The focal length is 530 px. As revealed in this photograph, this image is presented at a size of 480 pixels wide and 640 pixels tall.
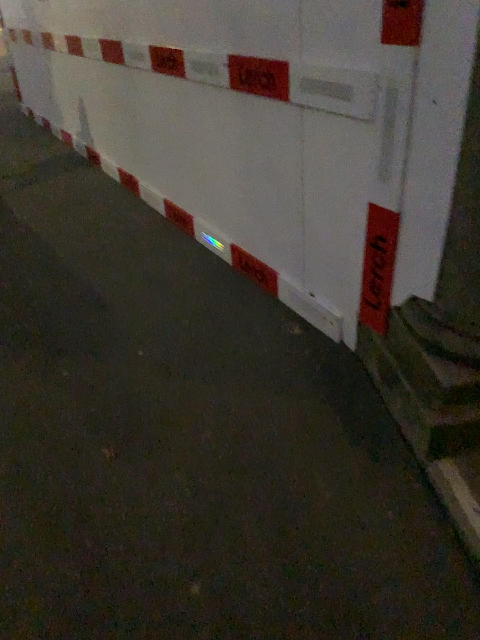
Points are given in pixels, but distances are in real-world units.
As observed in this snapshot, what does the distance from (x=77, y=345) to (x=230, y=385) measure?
81cm

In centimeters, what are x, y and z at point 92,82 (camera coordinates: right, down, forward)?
(-124, -196, 449)

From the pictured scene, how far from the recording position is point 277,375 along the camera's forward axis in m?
2.23

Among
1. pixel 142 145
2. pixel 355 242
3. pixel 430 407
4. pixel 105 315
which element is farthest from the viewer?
pixel 142 145

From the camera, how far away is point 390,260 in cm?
190

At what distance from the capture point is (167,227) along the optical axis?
12.1 ft

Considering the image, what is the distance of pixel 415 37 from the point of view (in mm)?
1525

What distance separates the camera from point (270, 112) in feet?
7.59

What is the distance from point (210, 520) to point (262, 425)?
443 mm

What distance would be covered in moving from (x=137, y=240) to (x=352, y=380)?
6.35 ft

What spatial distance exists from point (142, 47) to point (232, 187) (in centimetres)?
118

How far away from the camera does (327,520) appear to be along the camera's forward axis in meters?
1.62

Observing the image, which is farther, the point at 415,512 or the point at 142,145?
the point at 142,145

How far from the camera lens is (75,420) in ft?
6.85

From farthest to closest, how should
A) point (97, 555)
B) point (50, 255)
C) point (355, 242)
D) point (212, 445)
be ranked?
point (50, 255), point (355, 242), point (212, 445), point (97, 555)

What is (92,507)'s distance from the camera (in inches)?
67.7

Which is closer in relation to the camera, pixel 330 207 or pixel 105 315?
pixel 330 207

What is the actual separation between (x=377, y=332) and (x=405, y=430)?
0.39 m

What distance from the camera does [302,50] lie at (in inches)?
77.7

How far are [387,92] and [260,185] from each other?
1.00 metres

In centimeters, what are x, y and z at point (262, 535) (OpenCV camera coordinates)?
(7, 67, 160)

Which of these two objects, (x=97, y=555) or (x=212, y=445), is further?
(x=212, y=445)

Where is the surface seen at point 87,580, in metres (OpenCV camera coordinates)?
(-0.43, 0.77, 1.52)
